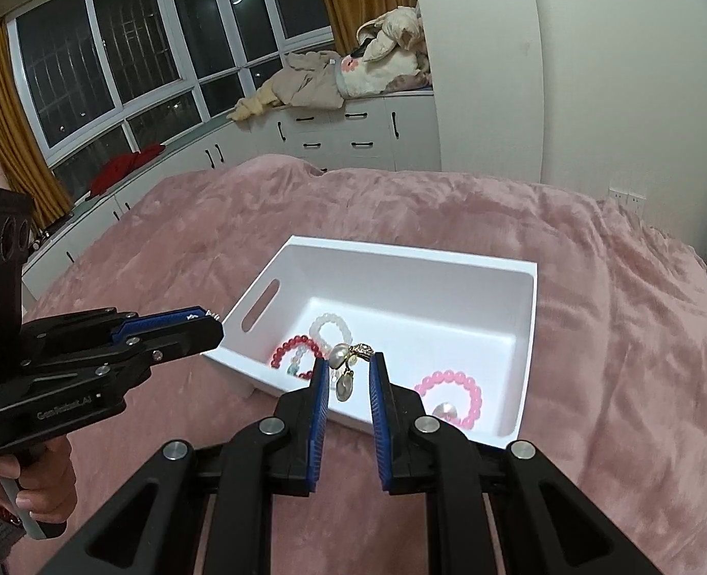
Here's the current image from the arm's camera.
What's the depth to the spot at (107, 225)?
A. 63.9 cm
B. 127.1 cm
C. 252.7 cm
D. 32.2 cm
B.

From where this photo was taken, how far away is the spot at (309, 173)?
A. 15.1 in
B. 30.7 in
B.

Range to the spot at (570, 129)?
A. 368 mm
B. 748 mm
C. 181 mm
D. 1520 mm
B.

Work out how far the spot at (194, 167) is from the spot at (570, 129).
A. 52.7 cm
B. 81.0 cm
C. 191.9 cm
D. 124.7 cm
C.

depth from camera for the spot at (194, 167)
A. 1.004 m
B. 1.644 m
B.

